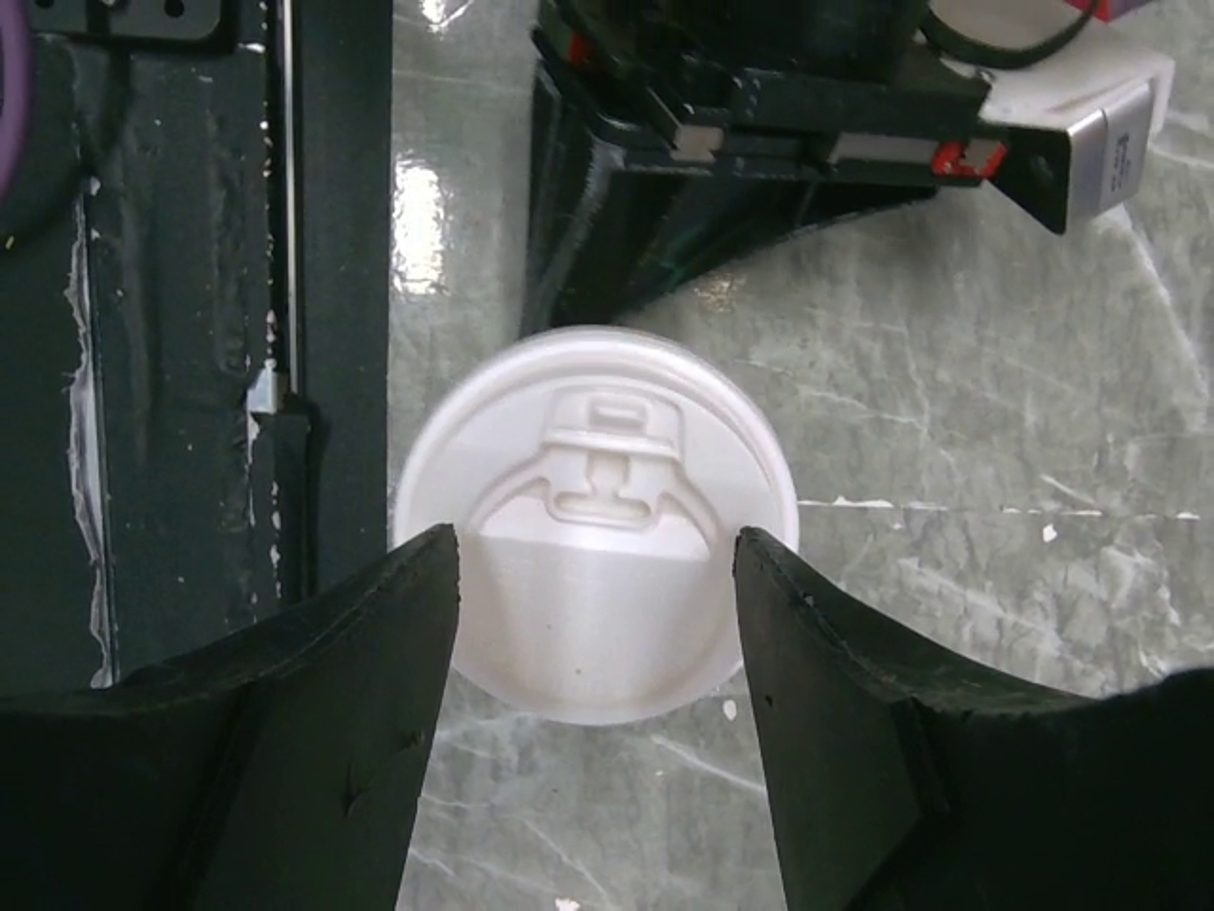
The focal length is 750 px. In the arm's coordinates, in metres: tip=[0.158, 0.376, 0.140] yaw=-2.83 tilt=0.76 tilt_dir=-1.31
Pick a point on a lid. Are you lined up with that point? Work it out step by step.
Lid: at (596, 465)
Where the gripper would land if lowered vertically: (594, 535)
Offset right in the image ≈ 0.001 m
Offset up in the image ≈ 0.016 m
Image right, in the arm's axes = (cos(yaw), sin(yaw)) = (cos(-2.83), sin(-2.83)) = (-0.952, -0.307)
Image up, in the arm's axes = (-sin(yaw), cos(yaw)) = (0.307, -0.952)
Move = offset right * image right + offset up * image up = 0.001 * (-0.952, -0.307) + 0.016 * (0.307, -0.952) = (0.004, -0.016) m
Goal = tip + move = (0.158, 0.376) + (0.004, -0.016) = (0.162, 0.360) m
Length of the move = sqrt(0.004^2 + (-0.016)^2) = 0.016 m
Lined up (within 0.02 m)? 0.016 < 0.02, so yes
